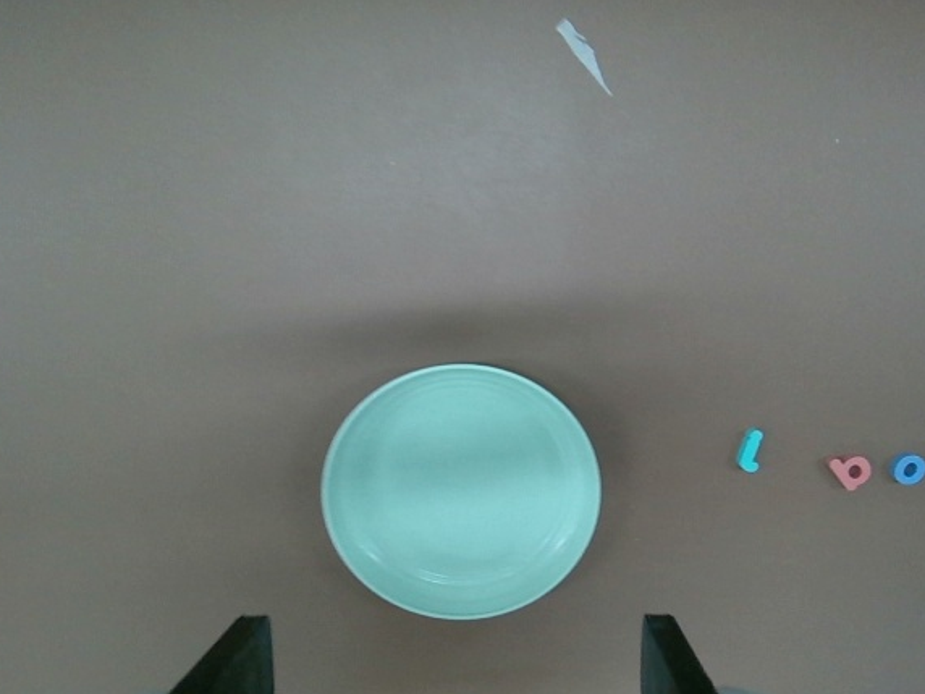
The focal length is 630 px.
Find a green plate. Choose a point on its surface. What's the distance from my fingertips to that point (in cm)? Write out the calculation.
Where the fingertips would meet: pixel (458, 629), depth ≈ 16.4 cm
Green plate: pixel (463, 481), depth ≈ 46.5 cm
Ahead = object depth - fingertip depth = 46.5 - 16.4 = 30.1 cm
Right of the fingertips ≈ -1.5 cm
Down from the fingertips ≈ 0.4 cm
Total distance = sqrt(ahead^2 + right^2 + down^2) = sqrt(30.1^2 + (-1.5)^2 + 0.4^2) = 30.1 cm
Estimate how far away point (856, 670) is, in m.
0.532
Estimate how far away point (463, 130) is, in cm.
41.1
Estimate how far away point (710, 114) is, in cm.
41.6
